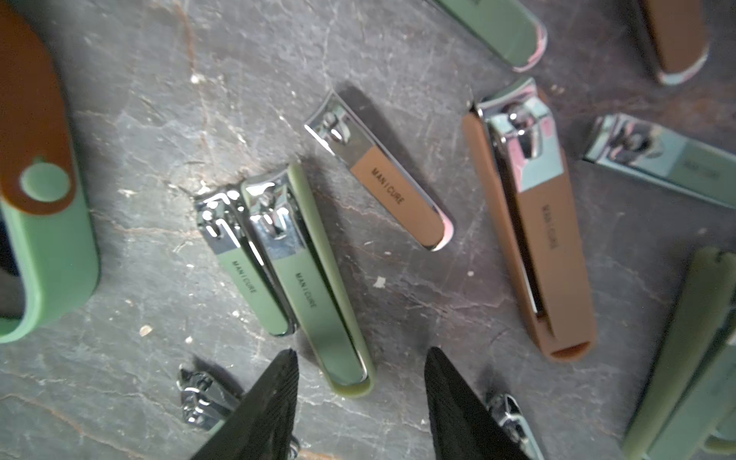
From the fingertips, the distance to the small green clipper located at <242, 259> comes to 58 millimetres.
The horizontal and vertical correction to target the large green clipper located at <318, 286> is 16 millimetres to the left and 29 millimetres up.
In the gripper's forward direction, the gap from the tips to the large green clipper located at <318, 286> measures 10 millimetres.
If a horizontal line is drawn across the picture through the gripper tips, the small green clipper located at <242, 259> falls above it.
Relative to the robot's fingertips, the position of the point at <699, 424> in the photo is lower.
